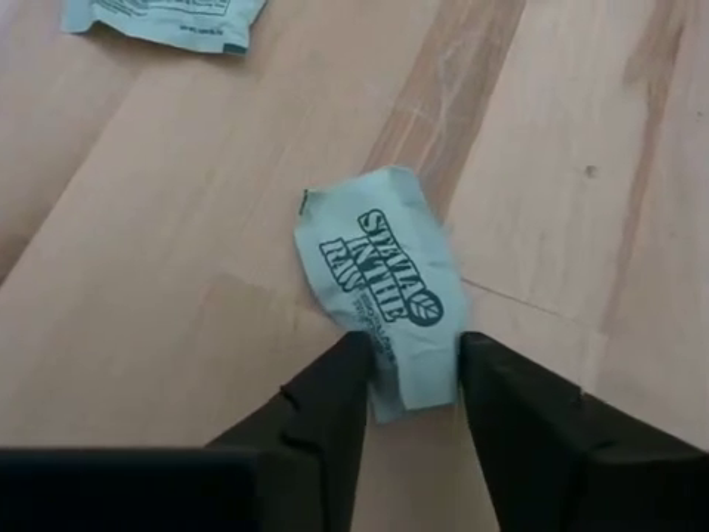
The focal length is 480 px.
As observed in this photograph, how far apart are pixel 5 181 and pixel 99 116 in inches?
1.14

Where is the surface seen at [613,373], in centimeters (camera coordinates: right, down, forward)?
(6.1, 2.5, 10.9)

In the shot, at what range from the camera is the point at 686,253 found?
118 mm

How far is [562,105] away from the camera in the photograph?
0.13 meters

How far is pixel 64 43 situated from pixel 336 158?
86 mm

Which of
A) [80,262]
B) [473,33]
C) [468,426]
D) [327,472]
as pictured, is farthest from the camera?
[473,33]

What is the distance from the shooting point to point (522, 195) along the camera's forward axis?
12.3 cm

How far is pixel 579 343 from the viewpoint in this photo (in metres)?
0.11

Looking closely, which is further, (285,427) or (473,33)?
(473,33)

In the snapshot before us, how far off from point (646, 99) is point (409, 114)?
6.7 cm

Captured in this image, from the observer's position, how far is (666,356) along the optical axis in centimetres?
11.1

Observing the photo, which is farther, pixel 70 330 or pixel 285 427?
pixel 70 330

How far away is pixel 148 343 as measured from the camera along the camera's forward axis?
4.40 inches

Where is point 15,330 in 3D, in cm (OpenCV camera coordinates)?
(-8.0, 1.5, 11.3)

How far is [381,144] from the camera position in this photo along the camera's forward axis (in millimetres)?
127

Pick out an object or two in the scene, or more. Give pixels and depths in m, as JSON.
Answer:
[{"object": "pale green Stevia packet", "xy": [386, 274], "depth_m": 0.108}]

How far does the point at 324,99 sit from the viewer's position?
0.429ft

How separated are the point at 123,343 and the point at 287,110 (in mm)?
73
